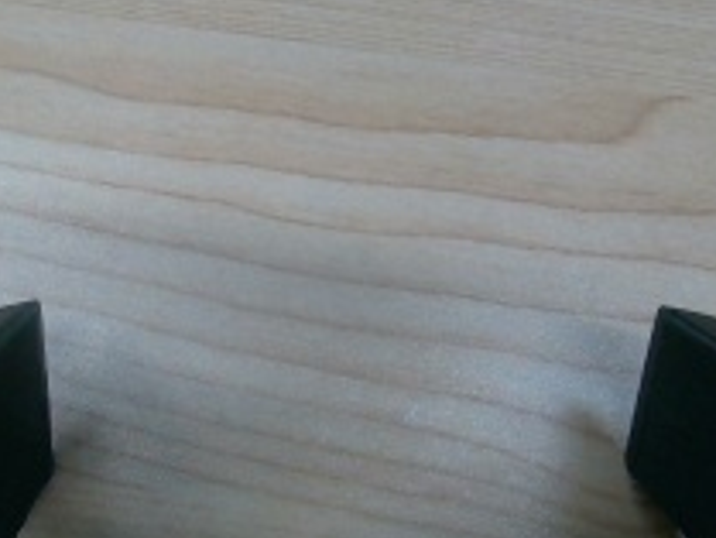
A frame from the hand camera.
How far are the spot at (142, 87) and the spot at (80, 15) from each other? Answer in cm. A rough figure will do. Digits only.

2

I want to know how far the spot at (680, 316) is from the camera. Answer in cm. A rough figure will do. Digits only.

9

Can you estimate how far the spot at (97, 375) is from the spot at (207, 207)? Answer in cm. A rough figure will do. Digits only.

4

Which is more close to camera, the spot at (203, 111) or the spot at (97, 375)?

spot at (97, 375)

